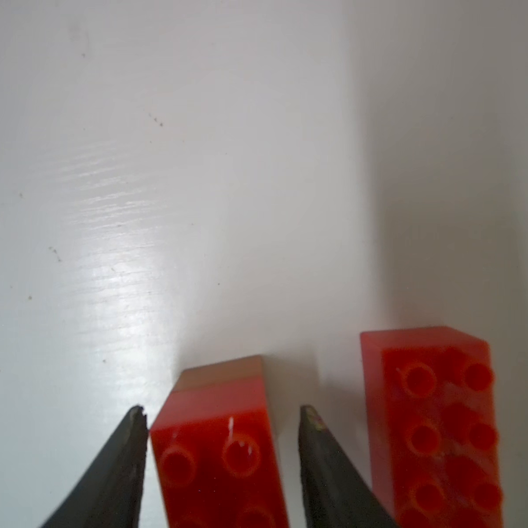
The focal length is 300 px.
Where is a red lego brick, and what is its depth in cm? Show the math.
Position in the image: (210, 430)
Edges: (156, 460), (272, 441)
Size in pixels = √((272 - 156)² + (460 - 441)²) = 118 px
Real size ≈ 2.9 cm
Distance = focal length · real size / size in pixels = 300 · 2.9 / 118 = 7.4 cm
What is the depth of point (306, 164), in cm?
10.7
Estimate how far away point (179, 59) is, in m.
0.108
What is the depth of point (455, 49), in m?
0.103
